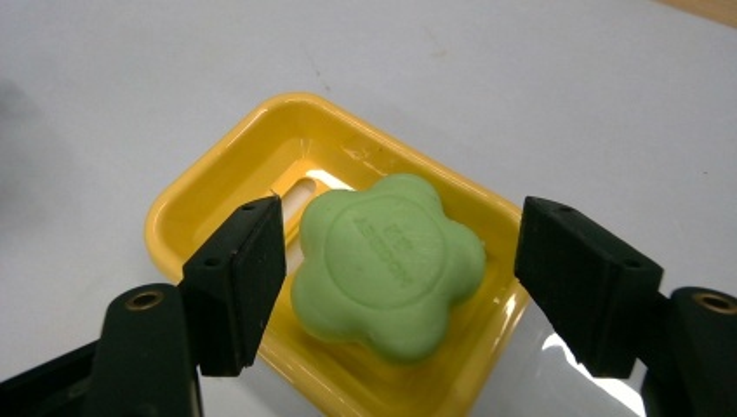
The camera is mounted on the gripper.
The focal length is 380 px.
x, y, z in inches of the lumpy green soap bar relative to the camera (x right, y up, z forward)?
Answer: [0.3, -0.6, 4.6]
